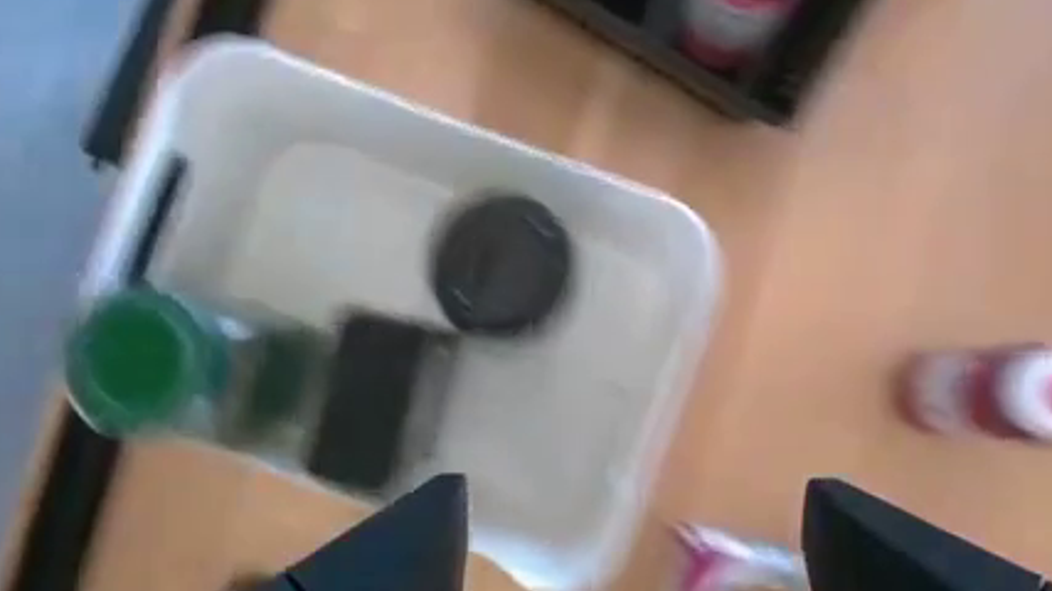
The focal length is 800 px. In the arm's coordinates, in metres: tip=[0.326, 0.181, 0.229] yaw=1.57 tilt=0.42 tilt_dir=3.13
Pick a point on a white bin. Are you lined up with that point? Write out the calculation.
White bin: at (336, 168)
Spot straight below the gripper: (583, 453)
Error right in the picture ≈ -0.106 m
Error up in the picture ≈ 0.122 m
Picture right, in the arm's axes = (cos(yaw), sin(yaw)) = (cos(1.57), sin(1.57)) = (0.001, 1.000)
Picture up, in the arm's axes = (-sin(yaw), cos(yaw)) = (-1.000, 0.001)
Move = error right × picture right + error up × picture up = -0.106 × (0.001, 1.000) + 0.122 × (-1.000, 0.001) = (-0.122, -0.106) m
Goal = tip + move = (0.326, 0.181) + (-0.122, -0.106) = (0.204, 0.075) m
Length of the move = √((-0.122)² + (-0.106)²) = 0.162 m
Lined up (within 0.02 m)? 0.162 ≥ 0.02, so no
